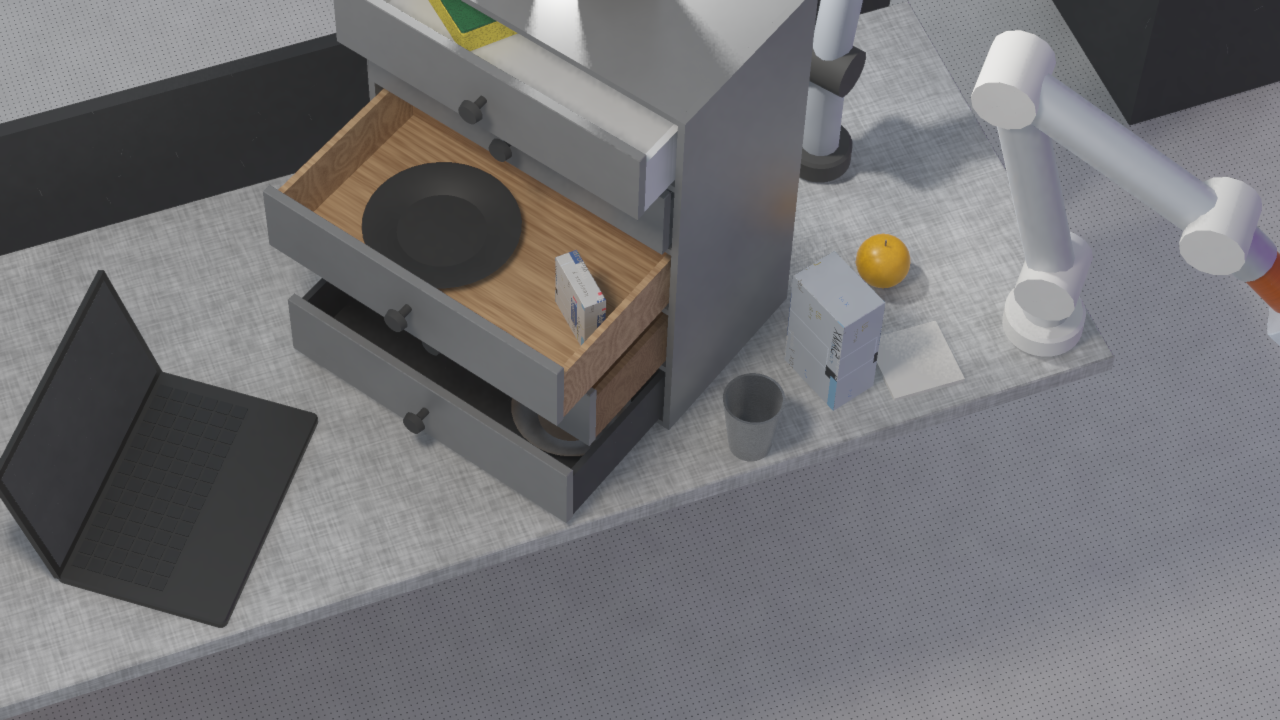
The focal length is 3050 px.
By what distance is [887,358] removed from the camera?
3.668 meters

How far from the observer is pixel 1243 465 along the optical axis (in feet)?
15.379

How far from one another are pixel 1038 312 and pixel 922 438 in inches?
43.09

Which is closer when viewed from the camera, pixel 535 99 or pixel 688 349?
pixel 535 99

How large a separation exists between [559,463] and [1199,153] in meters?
1.947

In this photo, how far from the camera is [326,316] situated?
355.8 cm

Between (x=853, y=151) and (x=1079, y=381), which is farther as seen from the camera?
(x=1079, y=381)

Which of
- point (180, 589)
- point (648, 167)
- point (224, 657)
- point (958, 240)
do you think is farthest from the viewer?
point (224, 657)

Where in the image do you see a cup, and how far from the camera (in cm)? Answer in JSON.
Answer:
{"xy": [752, 414], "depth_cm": 359.3}

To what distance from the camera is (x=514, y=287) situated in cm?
343.3

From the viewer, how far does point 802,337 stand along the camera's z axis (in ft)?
11.797

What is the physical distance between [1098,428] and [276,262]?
5.028ft

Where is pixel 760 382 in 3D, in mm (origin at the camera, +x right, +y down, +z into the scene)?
(140, 26, 3550)

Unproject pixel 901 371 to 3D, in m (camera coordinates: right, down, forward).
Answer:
(0.313, 0.014, 3.657)

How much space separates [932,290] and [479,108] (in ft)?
2.465

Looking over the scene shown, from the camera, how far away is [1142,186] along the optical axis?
3.372 metres

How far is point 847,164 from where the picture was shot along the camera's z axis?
382.7 cm

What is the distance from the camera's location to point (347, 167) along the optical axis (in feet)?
11.493
